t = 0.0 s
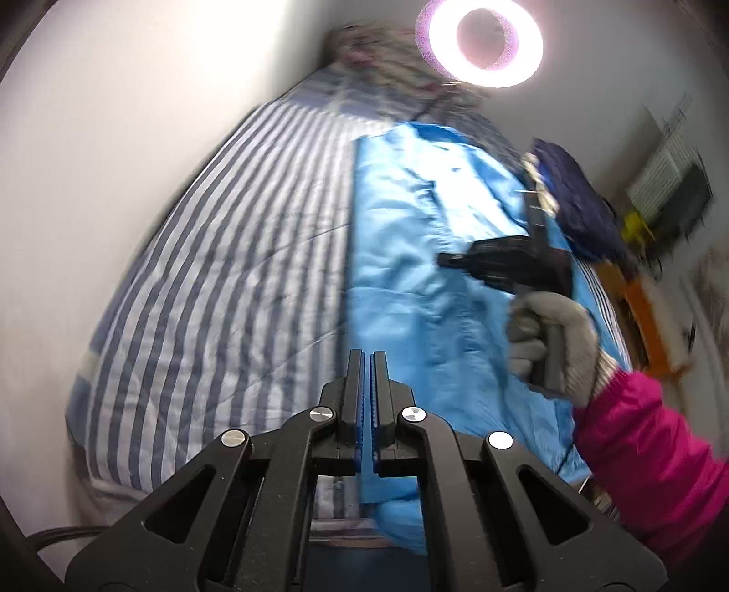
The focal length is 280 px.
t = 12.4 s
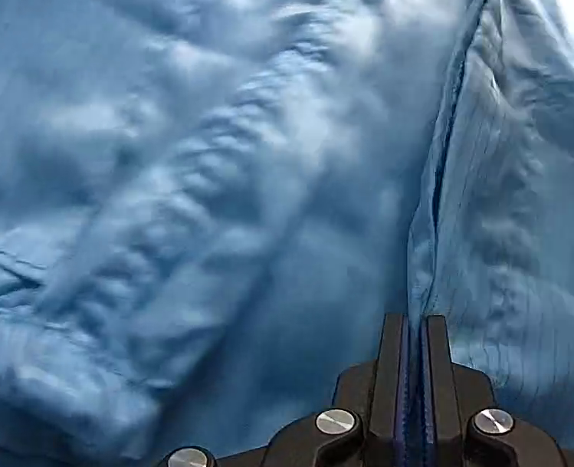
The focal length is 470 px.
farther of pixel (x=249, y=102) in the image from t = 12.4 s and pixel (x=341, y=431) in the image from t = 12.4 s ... pixel (x=249, y=102) in the image from t = 12.4 s
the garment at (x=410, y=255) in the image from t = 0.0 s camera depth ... 37.0 centimeters
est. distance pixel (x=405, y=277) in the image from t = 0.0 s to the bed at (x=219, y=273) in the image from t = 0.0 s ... 22.1 centimeters
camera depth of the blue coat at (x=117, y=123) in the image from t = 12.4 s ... 12.4 centimeters
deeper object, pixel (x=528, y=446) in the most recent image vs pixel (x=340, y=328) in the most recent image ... pixel (x=340, y=328) in the most recent image
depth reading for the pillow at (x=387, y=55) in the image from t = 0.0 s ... 85.8 centimeters
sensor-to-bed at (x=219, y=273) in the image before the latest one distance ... 28.1 centimeters
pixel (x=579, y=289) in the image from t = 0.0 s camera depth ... 46.7 centimeters
